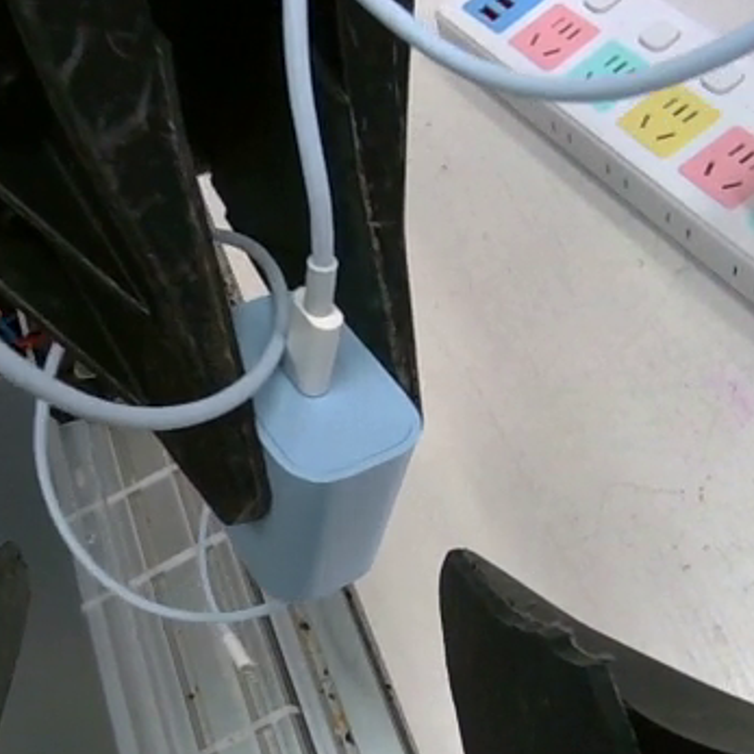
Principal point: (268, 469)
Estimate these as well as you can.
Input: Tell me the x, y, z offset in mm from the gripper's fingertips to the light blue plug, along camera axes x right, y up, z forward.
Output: (18, 20, -10)
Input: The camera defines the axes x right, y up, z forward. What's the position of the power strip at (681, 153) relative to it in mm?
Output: (191, 146, 390)
